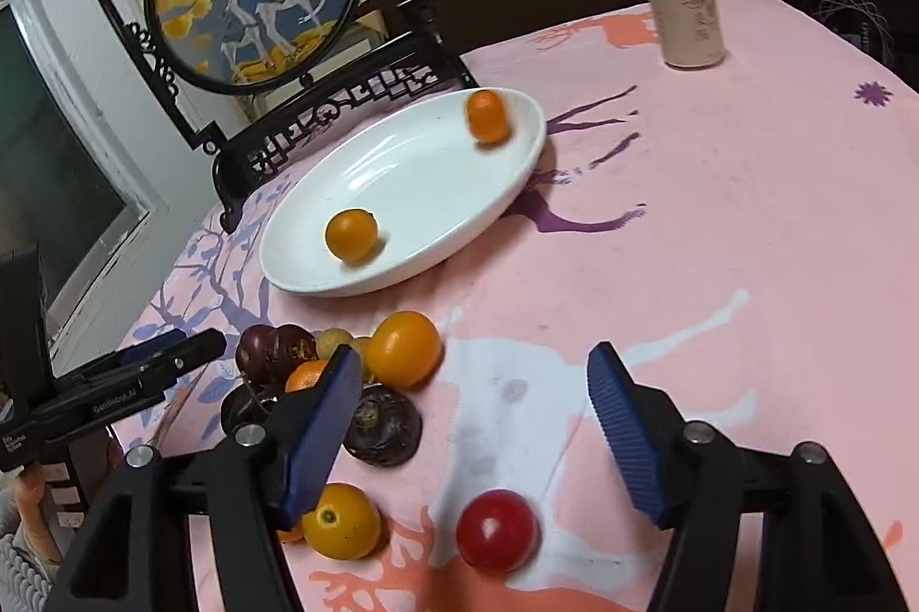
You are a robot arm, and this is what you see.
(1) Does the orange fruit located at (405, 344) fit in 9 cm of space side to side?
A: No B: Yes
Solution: B
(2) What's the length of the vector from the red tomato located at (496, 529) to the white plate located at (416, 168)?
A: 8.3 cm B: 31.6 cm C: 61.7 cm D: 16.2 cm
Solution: B
